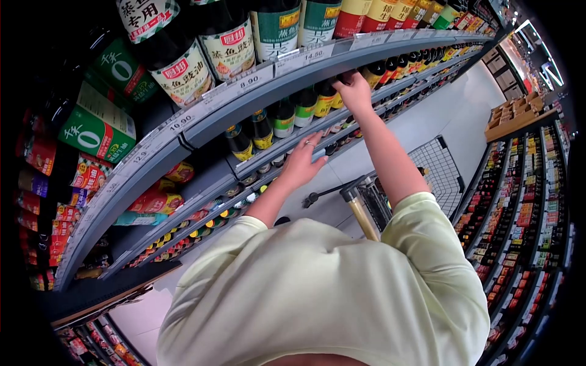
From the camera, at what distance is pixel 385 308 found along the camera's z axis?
14.3 centimetres

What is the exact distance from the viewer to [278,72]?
22.4 centimetres

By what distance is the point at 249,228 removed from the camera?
34.2 cm

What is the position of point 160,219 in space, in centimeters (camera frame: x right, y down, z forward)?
(-42.2, 12.2, 45.3)

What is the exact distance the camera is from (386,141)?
0.306 metres

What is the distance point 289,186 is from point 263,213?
0.265 feet

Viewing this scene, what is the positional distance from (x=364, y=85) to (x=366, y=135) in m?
0.107

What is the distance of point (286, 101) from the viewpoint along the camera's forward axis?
0.394m

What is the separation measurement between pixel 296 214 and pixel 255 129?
3.326 ft

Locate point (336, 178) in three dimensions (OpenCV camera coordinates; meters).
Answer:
(0.301, -0.012, 1.442)

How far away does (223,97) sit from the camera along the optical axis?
0.207 m

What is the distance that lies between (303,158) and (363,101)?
0.176 meters

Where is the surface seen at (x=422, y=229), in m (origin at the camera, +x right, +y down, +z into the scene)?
(0.186, 0.074, 0.228)

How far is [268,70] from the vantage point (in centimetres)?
20.8

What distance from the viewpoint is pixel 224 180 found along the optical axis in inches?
20.33

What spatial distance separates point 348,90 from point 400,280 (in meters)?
0.339

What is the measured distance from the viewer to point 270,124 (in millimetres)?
439
